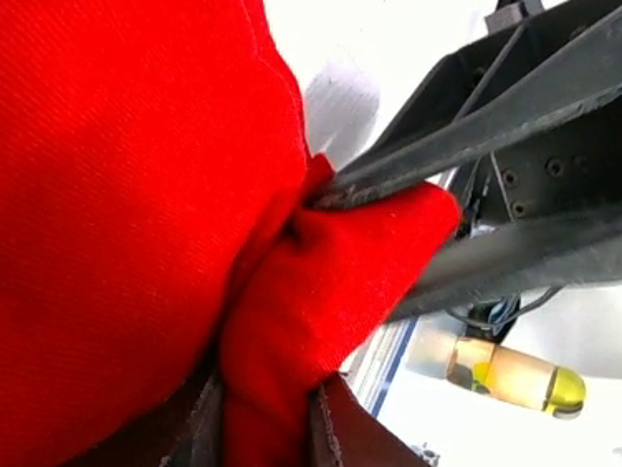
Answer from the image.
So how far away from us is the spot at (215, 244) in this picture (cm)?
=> 12.2 cm
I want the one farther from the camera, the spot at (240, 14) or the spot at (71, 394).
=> The spot at (240, 14)
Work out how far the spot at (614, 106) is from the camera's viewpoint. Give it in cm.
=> 17.2 cm
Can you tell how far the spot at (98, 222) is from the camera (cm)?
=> 9.5 cm
